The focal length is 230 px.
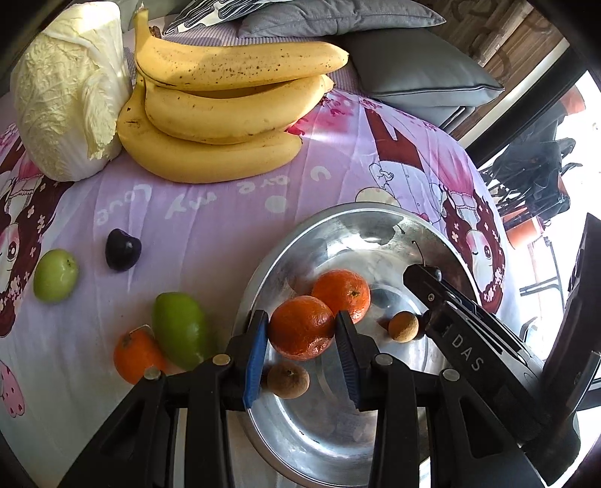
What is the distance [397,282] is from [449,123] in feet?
1.456

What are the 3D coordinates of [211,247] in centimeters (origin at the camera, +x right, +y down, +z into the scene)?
(-6.5, -0.8, 16.0)

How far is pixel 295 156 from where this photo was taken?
0.693 feet

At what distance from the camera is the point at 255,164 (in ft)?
0.594

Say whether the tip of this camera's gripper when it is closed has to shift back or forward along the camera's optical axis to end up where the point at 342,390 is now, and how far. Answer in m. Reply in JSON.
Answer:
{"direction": "forward", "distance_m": 0.023}

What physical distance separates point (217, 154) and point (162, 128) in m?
0.051

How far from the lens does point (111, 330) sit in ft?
0.389

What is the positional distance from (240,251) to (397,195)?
0.579 feet

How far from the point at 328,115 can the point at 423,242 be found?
0.194m

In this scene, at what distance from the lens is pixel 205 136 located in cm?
14.0

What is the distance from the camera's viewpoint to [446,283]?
0.511ft

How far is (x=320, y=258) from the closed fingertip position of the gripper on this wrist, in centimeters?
5.9

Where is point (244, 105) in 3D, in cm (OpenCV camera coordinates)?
(-4.1, -11.4, 14.1)

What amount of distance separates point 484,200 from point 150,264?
473mm

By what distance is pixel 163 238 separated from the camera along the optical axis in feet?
0.496

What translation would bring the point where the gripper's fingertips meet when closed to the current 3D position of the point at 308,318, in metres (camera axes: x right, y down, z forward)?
(0.005, -0.004, -0.017)

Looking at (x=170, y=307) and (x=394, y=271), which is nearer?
(x=170, y=307)

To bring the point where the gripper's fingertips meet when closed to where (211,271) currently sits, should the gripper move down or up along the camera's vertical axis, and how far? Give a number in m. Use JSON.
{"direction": "up", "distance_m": 0.025}

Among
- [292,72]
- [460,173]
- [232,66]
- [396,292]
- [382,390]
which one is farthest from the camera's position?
[460,173]

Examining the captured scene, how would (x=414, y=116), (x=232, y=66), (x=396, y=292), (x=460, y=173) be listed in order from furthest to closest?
(x=414, y=116) → (x=460, y=173) → (x=396, y=292) → (x=232, y=66)

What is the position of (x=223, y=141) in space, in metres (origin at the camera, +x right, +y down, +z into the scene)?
(-0.058, -0.089, 0.153)

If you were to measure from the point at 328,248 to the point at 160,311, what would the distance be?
4.99 inches

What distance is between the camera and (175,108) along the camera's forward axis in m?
0.120

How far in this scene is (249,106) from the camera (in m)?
0.142

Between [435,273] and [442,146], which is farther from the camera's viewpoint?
[442,146]

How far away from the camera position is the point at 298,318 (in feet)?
0.372

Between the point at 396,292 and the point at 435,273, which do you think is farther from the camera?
the point at 396,292
